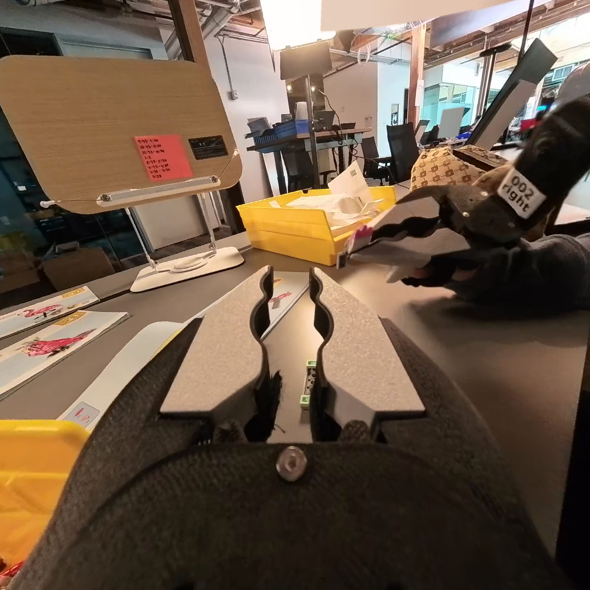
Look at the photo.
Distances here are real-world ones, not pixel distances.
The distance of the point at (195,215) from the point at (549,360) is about 4.581 m.
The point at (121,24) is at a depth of 2.905 m.
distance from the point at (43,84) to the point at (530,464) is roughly 0.723 m
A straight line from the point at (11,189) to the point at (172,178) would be 5.172 m long.
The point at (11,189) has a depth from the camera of 3.612 m.
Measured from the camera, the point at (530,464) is 0.145 m away.
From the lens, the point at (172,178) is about 0.477 m away.
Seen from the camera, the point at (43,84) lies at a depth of 0.387 m.
